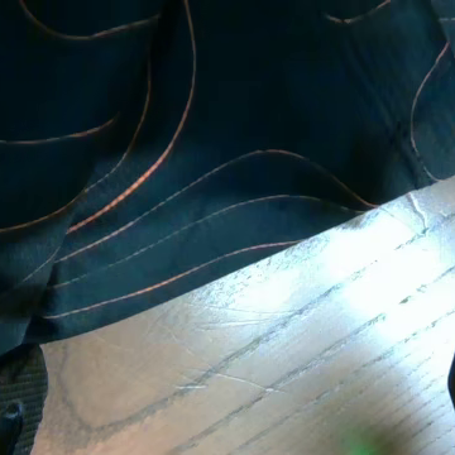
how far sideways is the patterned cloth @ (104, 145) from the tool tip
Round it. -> Approximately 3 cm left.
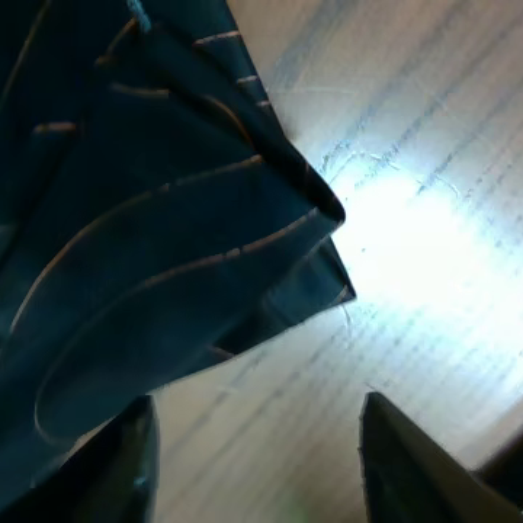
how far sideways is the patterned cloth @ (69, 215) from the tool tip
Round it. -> Approximately 5 cm left.
